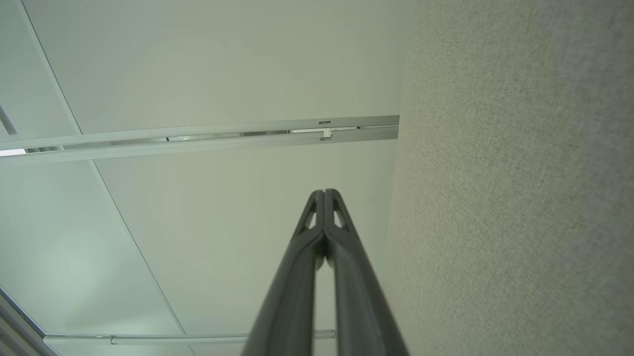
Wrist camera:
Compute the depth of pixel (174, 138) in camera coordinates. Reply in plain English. Roughly 66.5 centimetres from the viewpoint.
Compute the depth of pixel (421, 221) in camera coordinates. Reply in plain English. Roughly 28.9 centimetres from the viewpoint.
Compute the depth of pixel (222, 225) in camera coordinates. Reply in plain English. Roughly 78.9 centimetres from the viewpoint.
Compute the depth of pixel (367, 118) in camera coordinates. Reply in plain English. Roughly 65.5 centimetres from the viewpoint.
